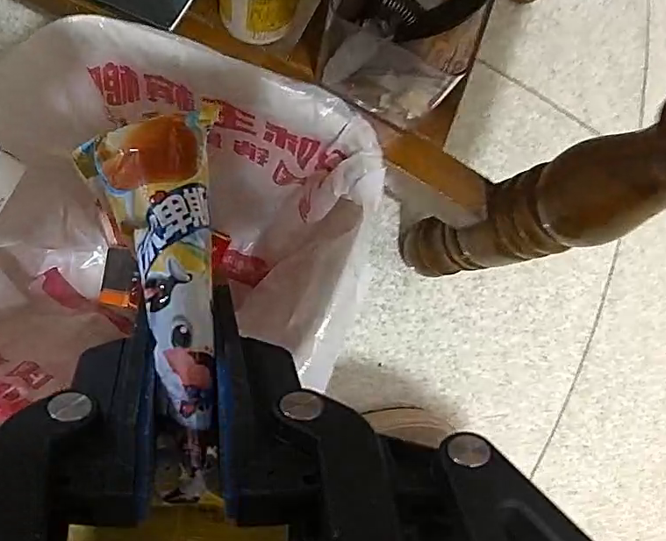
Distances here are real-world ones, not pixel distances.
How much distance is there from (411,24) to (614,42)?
1.598ft

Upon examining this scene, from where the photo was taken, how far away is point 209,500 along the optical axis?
0.301 ft

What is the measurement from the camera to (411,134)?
339 millimetres

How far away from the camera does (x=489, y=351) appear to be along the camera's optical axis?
0.533 m

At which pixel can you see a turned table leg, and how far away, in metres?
(625,181), 0.229 metres

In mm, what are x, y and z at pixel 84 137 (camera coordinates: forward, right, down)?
(326, -165, -88)

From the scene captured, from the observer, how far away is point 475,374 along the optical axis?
52.9cm

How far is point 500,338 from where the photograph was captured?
0.536 meters

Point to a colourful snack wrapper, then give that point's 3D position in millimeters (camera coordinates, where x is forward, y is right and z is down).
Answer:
(170, 239), at (101, -31, -6)

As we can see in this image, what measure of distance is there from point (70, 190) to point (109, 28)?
0.143 metres

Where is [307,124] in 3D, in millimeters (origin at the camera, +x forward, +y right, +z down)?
(286, -13, -79)

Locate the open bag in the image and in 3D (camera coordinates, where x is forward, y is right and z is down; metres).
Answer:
[274,170], at (0.348, -0.038, -0.065)

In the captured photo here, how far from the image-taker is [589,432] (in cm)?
55.8

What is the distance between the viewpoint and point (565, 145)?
569 millimetres

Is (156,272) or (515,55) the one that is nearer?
(156,272)

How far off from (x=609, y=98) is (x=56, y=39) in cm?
61.3

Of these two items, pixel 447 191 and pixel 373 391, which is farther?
pixel 373 391

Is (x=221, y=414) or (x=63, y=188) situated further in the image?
(x=63, y=188)

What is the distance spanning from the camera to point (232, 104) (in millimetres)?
294

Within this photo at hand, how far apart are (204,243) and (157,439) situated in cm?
3.9
